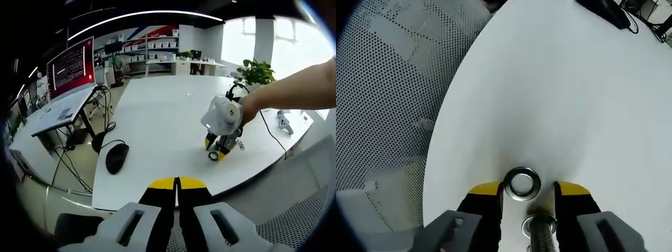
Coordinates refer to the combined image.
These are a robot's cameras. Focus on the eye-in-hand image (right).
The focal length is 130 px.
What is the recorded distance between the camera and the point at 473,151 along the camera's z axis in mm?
138

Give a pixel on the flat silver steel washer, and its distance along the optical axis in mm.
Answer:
(522, 183), 125 mm

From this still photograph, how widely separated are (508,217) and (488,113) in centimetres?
11.6

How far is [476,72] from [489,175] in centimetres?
11.7

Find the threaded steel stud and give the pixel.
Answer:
(543,242)

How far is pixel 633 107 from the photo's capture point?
109mm

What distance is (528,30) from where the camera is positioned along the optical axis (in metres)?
0.144

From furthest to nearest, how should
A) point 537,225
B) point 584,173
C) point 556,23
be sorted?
point 556,23 → point 584,173 → point 537,225

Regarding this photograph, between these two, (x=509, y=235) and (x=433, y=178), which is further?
(x=433, y=178)

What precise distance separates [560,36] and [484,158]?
0.177 meters

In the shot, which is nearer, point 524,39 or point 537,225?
point 537,225

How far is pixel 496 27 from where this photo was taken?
0.502ft

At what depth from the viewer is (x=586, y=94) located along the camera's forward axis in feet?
0.405

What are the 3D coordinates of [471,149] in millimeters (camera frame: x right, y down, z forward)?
(-34, 25, 138)

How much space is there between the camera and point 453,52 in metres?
0.160

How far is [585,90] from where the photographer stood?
0.124 metres

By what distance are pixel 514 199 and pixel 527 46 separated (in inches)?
6.94

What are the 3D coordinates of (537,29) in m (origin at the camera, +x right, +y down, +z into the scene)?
(0.041, -0.132, 0.142)

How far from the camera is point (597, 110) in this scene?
0.391 ft
